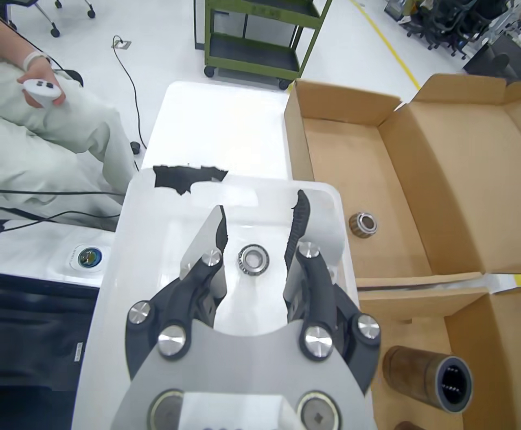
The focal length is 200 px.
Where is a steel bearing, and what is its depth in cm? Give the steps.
Position in the image: (253, 258)
Endpoints: (238, 260), (269, 260)
Size in pixels = 269 - 238 = 31 px
Real size ≈ 3.9 cm
Depth = focal length · real size / size in pixels = 200 · 3.9 / 31 = 25.2 cm
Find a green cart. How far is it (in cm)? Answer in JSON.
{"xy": [256, 61], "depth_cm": 121.7}
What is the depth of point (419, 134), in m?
0.308
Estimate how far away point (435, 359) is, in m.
0.163
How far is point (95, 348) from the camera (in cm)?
11.8
